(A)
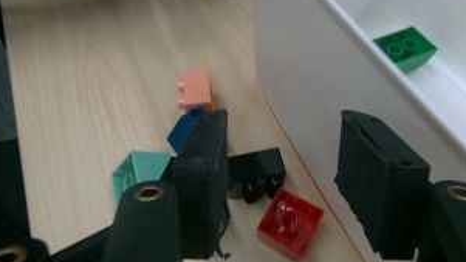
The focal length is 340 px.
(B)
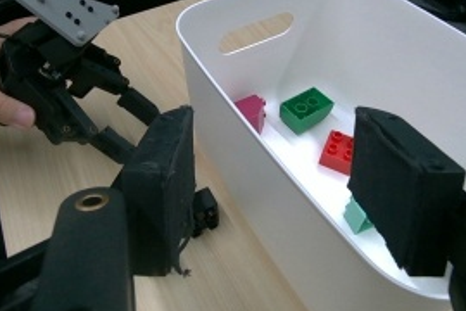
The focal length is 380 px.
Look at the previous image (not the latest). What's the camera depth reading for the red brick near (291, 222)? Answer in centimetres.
Somewhere near 21.4 cm.
